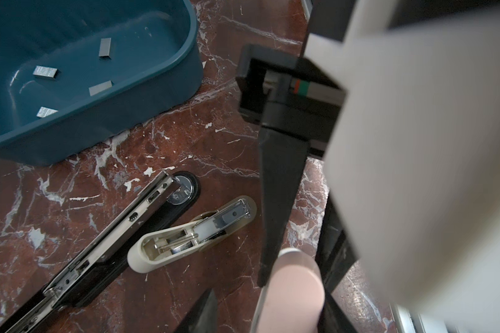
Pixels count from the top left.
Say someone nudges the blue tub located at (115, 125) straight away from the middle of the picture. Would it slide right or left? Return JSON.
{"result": "left"}
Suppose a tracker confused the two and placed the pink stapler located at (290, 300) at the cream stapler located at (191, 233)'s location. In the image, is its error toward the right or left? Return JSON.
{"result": "left"}
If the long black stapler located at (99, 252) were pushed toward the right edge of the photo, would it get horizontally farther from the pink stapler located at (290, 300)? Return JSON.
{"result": "no"}
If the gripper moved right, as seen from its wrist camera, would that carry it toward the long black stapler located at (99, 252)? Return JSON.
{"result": "no"}
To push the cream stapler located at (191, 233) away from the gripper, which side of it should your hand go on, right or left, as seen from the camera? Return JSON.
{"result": "right"}
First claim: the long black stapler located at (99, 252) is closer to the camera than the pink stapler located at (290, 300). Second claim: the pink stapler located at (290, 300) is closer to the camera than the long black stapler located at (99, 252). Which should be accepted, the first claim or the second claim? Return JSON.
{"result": "the second claim"}
